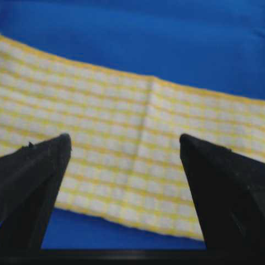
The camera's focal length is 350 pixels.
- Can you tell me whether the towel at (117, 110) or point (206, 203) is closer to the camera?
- point (206, 203)
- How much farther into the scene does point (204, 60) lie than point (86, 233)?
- roughly 3.1 inches
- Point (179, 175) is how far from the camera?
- roughly 11.6 inches
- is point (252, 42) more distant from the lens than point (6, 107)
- yes
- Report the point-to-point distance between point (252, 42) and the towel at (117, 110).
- roughly 6.4 inches
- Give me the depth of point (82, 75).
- roughly 13.0 inches
